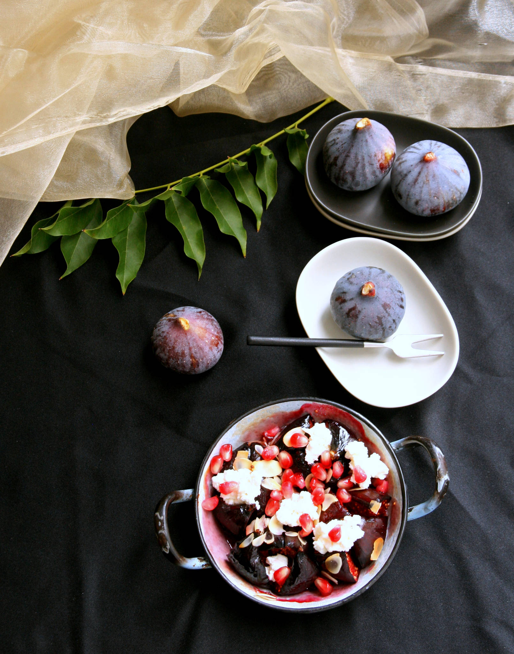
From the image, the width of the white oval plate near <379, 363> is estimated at 3.5 inches.
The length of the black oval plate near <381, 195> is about 4.8 inches.
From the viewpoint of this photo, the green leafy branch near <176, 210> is 17.6 inches away.
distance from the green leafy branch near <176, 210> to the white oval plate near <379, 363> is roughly 6.8 inches
